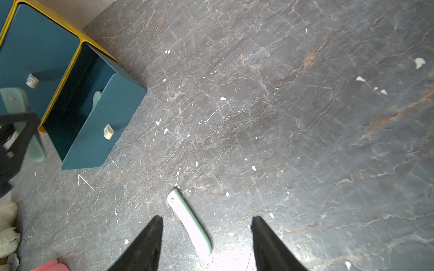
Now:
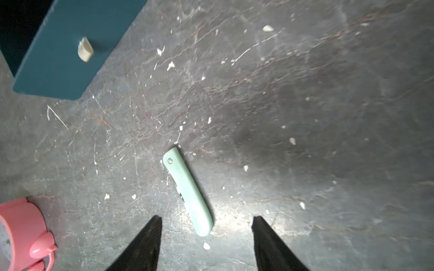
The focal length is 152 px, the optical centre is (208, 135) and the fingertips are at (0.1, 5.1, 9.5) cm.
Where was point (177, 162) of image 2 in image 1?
[178, 200]
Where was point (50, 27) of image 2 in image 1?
[87, 124]
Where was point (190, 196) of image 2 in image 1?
[191, 226]
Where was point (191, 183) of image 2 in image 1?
[190, 215]
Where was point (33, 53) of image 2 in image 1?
[76, 143]
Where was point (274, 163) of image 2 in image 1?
[246, 187]
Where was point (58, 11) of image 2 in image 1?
[94, 114]
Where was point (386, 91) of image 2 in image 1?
[300, 125]
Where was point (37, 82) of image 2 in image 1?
[76, 160]
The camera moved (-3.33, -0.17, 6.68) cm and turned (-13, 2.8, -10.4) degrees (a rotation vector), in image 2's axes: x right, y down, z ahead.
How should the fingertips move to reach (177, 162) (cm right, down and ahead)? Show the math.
In image 1: (178, 200)
Lens distortion: small
With the camera's turn undone = (178, 200) rotated by (13, -2.8, 10.4) degrees = (165, 156)
Shift in x = 165 - 177 = -12 px
Pixels from centre = 165 - 208 = -43 px
Depth = (focal length * move right - pixels from centre * move ahead) / shift = (152 * (-3.33) - (-43) * 6.68) / (-12) = (-506.16 - (-287.24)) / (-12) = -218.92 / (-12) = 18.2 cm
Right of the camera ≈ -3.7 cm
Down from the camera ≈ 3.0 cm
Offset = (right, down, depth) - fingertips = (-3.7, 3.0, 18.2) - (0.1, 5.1, 9.5) = (-3.8, -2.1, 8.7) cm
Between the fingers? no
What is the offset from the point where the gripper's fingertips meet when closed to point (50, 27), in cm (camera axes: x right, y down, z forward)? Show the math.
In image 1: (87, 124)
Lens distortion: small, but non-square pixels can throw off triangulation
Estimated depth ≈ 15.4 cm
Right of the camera ≈ -16.1 cm
Down from the camera ≈ -10.3 cm
Offset = (right, down, depth) - fingertips = (-16.1, -10.3, 15.4) - (0.1, 5.1, 9.5) = (-16.2, -15.4, 5.9) cm
Between the fingers? no
